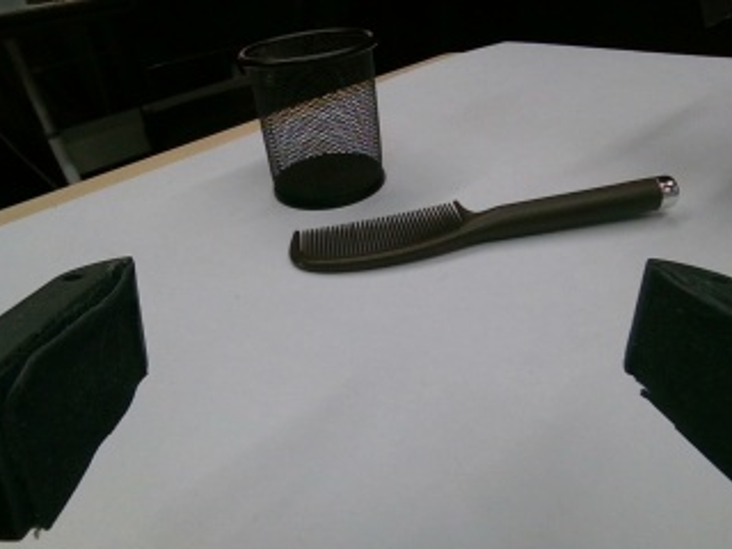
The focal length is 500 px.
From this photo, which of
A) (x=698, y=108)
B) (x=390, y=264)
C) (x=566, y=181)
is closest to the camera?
(x=390, y=264)

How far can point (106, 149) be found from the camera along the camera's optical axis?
5.208 feet

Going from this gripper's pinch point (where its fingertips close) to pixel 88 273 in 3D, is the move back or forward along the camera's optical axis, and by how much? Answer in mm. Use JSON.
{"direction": "back", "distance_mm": 30}

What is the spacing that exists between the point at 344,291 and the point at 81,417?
0.20m

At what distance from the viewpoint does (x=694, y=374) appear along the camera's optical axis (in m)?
0.08

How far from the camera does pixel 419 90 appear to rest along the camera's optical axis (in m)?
0.55

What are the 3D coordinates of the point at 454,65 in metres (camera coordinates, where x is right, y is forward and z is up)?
(0.110, 0.622, 0.262)

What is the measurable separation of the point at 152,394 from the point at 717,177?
36.0 cm

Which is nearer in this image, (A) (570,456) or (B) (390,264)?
(A) (570,456)

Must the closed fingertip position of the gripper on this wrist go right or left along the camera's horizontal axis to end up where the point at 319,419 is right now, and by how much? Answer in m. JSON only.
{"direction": "left", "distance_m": 0.025}

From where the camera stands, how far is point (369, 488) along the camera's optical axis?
17.1 cm

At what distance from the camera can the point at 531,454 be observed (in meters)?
0.18

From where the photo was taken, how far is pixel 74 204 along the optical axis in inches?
15.51

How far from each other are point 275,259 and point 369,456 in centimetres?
14.8

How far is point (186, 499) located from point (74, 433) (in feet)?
0.39

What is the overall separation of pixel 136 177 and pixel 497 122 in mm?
323

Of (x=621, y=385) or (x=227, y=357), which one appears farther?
(x=227, y=357)

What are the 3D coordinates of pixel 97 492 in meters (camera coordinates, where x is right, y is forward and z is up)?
(-0.099, 0.178, -0.080)

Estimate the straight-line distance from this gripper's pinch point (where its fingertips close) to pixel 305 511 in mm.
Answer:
99

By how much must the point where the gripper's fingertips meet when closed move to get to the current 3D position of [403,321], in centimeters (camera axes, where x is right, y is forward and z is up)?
(1.2, 12.9, -2.1)

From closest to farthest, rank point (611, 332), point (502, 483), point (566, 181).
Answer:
1. point (502, 483)
2. point (611, 332)
3. point (566, 181)

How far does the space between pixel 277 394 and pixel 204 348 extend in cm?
5.1

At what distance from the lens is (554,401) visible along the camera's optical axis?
0.19 m

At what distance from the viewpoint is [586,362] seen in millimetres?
209

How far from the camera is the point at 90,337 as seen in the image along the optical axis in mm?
74

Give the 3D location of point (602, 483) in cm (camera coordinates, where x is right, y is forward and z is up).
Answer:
(7.8, 16.5, -6.9)

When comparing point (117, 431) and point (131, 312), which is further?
point (117, 431)
